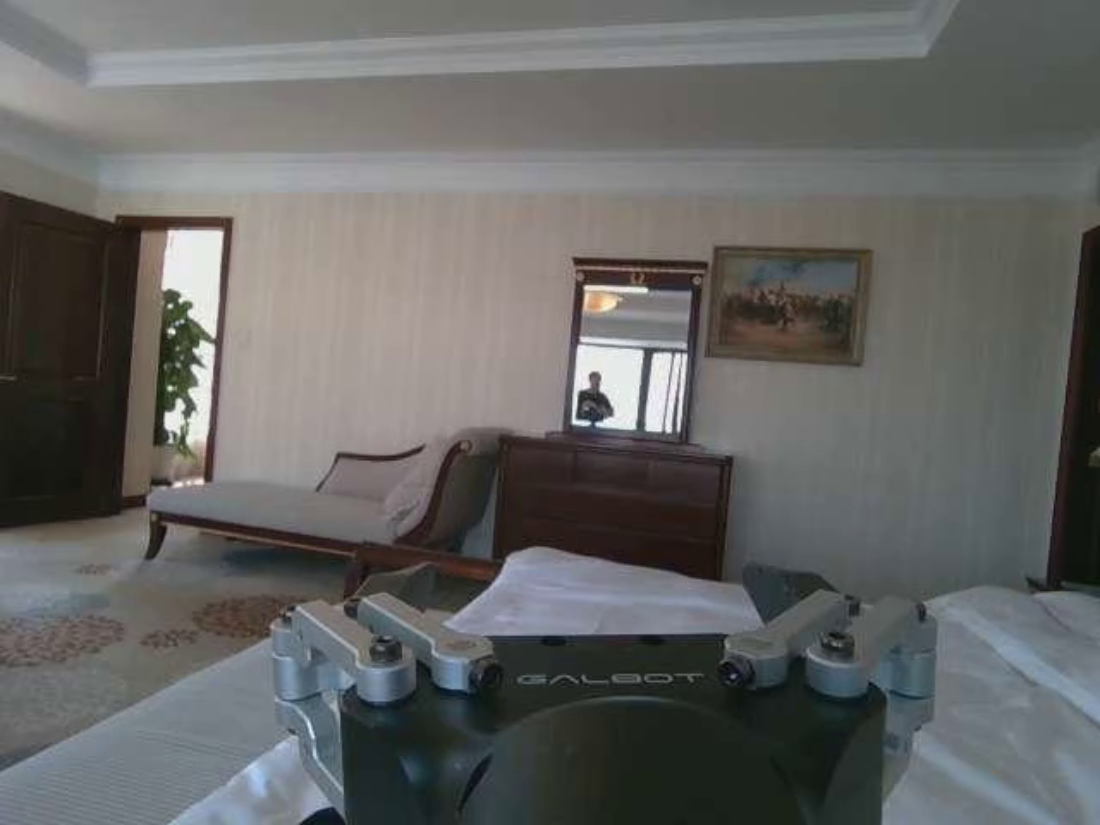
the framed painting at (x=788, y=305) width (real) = 0.77 m.
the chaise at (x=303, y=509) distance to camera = 3.54 m.
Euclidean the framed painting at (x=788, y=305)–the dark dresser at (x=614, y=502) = 1.40 m.
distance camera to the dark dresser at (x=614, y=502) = 3.30 m.
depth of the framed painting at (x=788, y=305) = 3.56 m.
